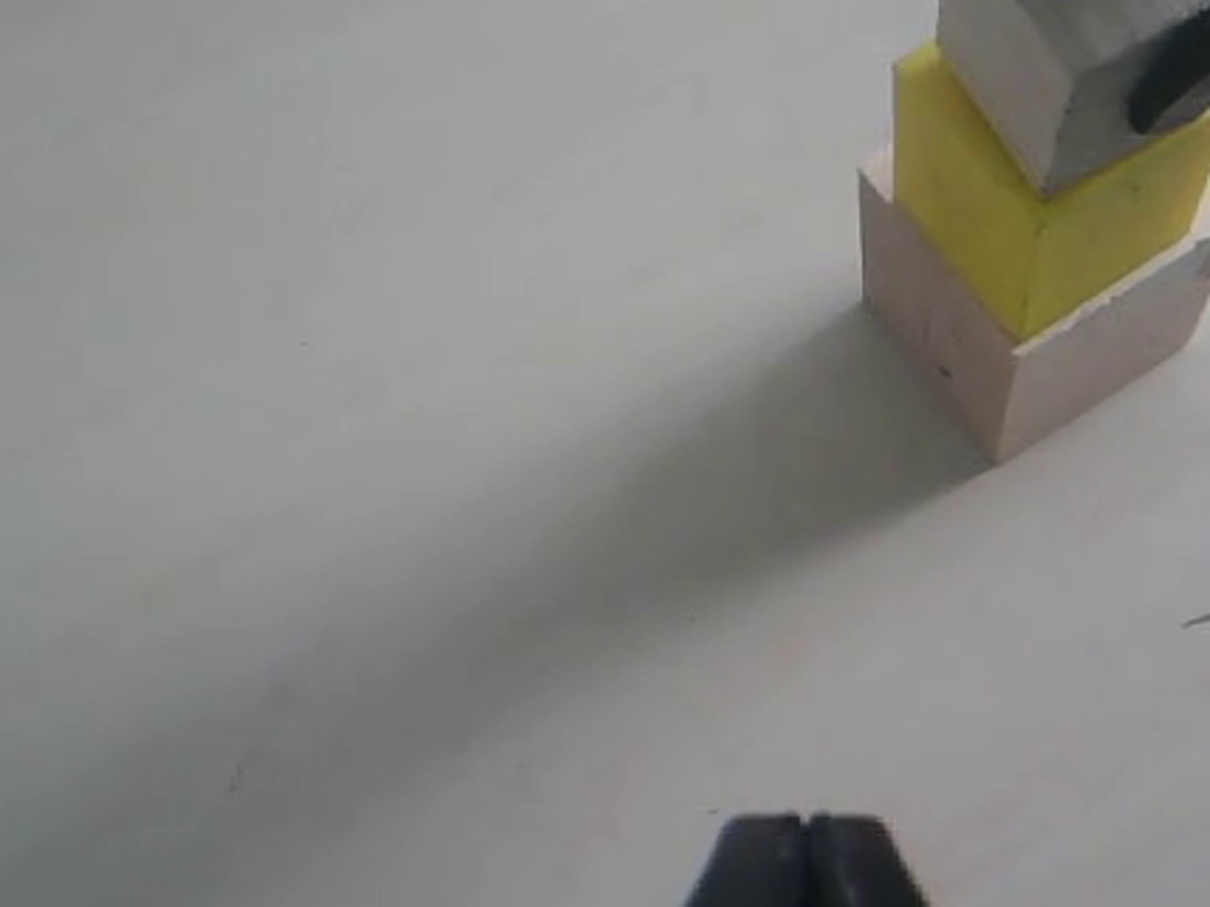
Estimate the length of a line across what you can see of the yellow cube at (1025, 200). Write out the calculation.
Physical size ~ 8.2 cm
Edges: (894, 177), (1189, 230)
Size in pixels = sqrt((1189 - 894)**2 + (230 - 177)**2) = 300 px
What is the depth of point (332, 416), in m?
0.477
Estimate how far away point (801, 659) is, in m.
0.440
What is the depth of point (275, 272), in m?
0.497
